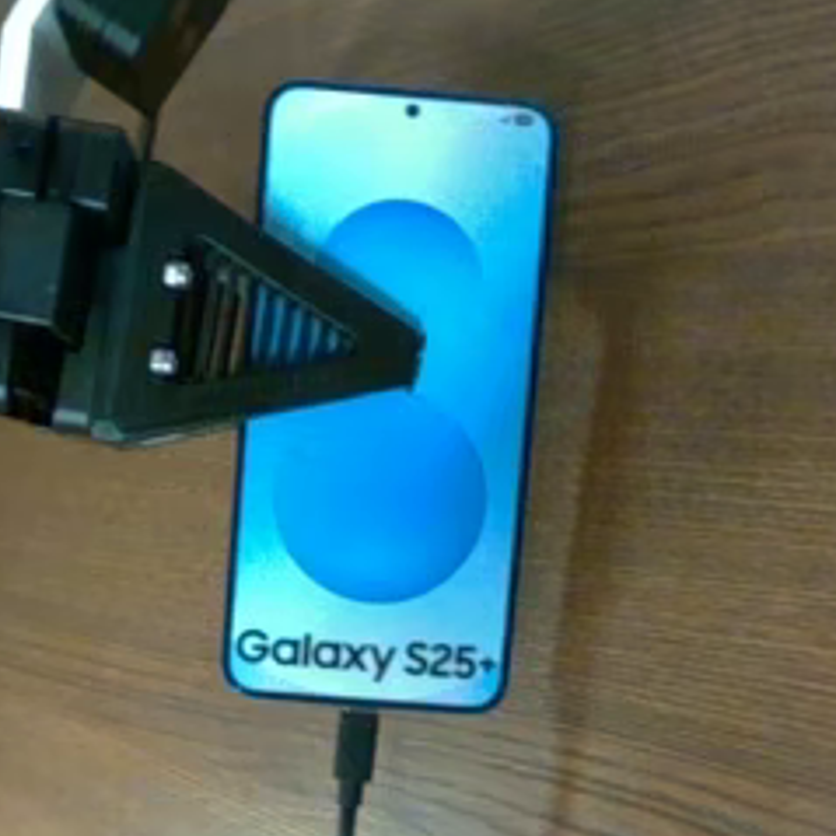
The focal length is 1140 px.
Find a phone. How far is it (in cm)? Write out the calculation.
Location: (404, 173)
Endpoints: (365, 705), (415, 92)
Apparent size = sqrt((415 - 365)**2 + (705 - 92)**2) = 615 px
Physical size ~ 15.6 cm
Distance = focal length * physical size / apparent size = 1140 * 15.6 / 615 = 28.9 cm
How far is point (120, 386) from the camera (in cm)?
26.1
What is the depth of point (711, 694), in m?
0.273
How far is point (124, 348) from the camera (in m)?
0.259
